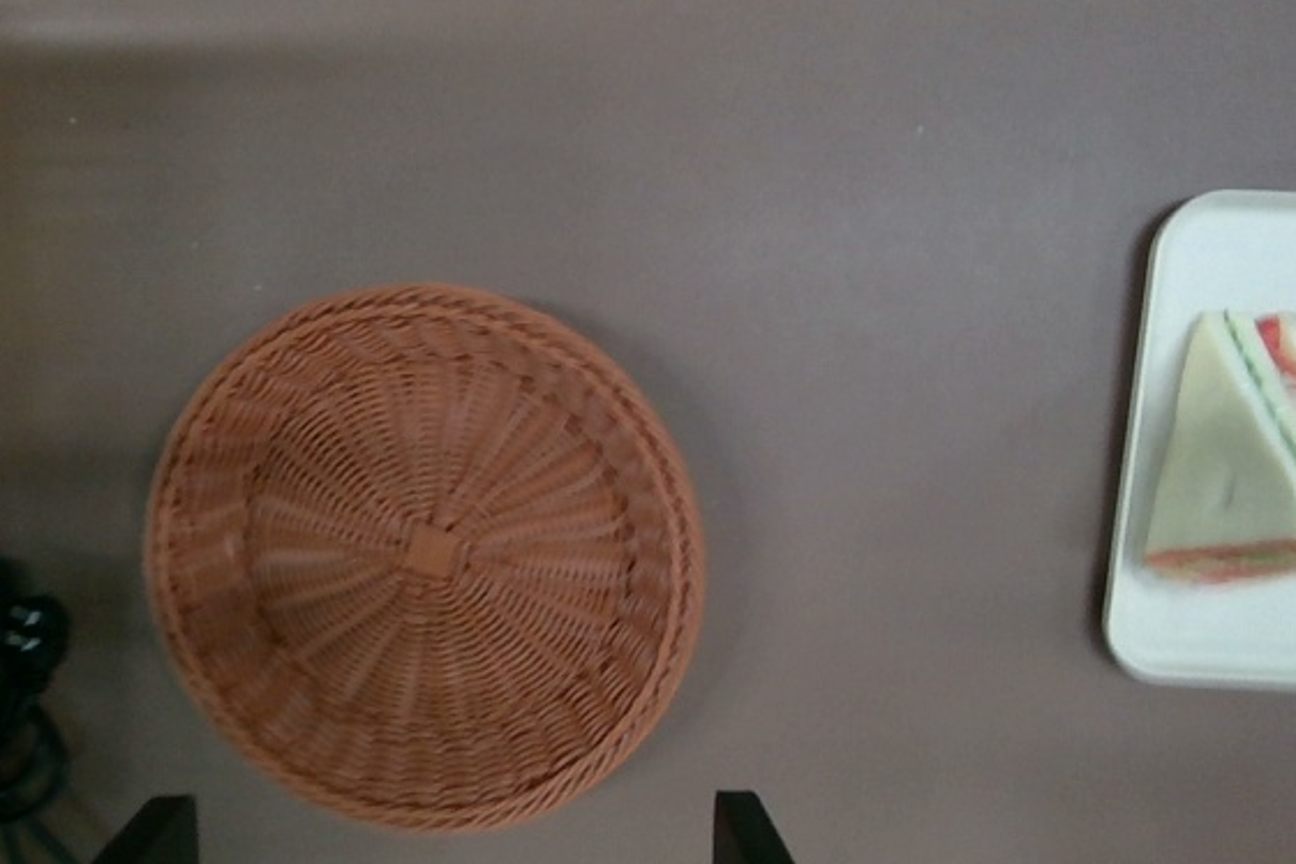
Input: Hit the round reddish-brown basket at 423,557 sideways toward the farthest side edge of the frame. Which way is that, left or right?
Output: Right
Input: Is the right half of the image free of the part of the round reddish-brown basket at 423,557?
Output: Yes
